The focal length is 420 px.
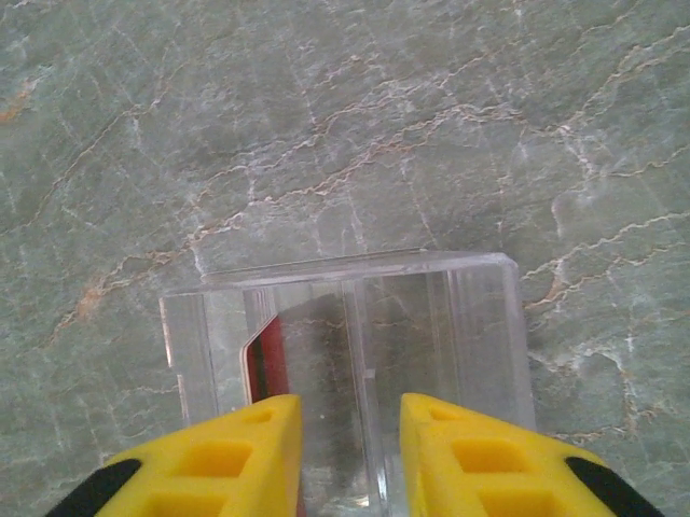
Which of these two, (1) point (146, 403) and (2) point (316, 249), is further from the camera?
(1) point (146, 403)

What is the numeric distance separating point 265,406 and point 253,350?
0.08m

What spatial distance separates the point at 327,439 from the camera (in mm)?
163

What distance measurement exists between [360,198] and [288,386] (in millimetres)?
79

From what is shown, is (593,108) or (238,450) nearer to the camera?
(238,450)

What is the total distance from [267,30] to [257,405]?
0.468 feet

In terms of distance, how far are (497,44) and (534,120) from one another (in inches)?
1.13

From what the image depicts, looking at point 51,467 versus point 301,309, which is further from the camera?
point 51,467

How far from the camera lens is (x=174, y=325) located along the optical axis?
0.18m

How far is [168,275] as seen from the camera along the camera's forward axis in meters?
0.18

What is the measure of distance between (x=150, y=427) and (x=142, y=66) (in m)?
0.16

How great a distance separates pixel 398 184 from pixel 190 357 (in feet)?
0.37

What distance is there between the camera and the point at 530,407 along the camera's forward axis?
0.14m

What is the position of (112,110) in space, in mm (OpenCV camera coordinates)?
(-104, -64, 184)

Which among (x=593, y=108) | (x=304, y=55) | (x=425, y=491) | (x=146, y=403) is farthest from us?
(x=146, y=403)

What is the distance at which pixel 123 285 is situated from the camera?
187 millimetres

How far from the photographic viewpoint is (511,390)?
0.14 meters

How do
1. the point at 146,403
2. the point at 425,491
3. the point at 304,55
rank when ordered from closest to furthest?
the point at 425,491, the point at 304,55, the point at 146,403

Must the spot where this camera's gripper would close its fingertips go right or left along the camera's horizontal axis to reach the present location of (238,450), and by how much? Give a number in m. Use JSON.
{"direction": "left", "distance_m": 0.019}

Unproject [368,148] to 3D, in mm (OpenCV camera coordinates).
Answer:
(7, -39, 155)

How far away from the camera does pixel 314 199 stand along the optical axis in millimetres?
161

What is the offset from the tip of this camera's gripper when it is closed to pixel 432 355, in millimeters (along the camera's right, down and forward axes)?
(30, 1, 57)

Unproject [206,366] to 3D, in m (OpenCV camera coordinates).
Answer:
(-0.060, 0.047, 0.177)

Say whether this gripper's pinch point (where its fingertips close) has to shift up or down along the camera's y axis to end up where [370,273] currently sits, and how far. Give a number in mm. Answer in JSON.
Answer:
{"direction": "up", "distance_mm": 29}

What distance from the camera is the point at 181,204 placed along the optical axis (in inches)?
6.96

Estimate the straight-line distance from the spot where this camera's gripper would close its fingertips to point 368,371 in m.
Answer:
0.07

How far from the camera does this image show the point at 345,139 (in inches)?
6.17
